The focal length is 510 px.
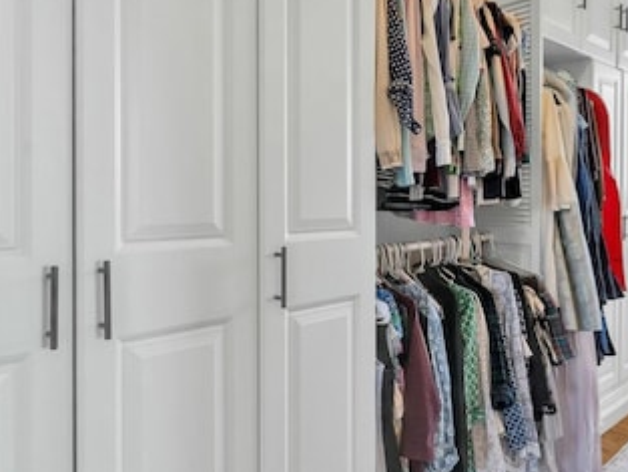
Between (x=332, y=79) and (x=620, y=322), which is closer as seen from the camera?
(x=332, y=79)

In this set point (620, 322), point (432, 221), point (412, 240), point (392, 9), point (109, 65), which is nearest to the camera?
point (109, 65)

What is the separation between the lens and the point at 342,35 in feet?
4.24

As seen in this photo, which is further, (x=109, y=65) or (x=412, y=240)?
(x=412, y=240)

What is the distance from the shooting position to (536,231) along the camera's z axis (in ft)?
6.91

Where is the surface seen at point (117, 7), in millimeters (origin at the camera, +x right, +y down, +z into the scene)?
(-363, -426, 905)

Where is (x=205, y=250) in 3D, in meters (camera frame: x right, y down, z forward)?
(-0.23, 0.02, 1.07)

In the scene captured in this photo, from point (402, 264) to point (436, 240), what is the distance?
1.06 ft

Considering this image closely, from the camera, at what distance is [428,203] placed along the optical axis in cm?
186

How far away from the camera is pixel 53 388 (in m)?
0.90

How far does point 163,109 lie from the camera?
3.22 ft

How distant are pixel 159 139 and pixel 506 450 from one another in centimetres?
160

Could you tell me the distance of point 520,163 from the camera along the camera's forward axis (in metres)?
2.05

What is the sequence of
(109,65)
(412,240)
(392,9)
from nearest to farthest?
(109,65)
(392,9)
(412,240)

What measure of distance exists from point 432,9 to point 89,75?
1.17m

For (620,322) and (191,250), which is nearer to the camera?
(191,250)

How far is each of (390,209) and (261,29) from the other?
988mm

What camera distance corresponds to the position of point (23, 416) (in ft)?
2.88

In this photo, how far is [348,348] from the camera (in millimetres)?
1383

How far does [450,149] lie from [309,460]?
0.99 meters

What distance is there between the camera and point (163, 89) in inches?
38.5

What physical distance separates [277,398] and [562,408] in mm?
1603

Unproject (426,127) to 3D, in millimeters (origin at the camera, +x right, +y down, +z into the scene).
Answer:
(360, -355, 1611)
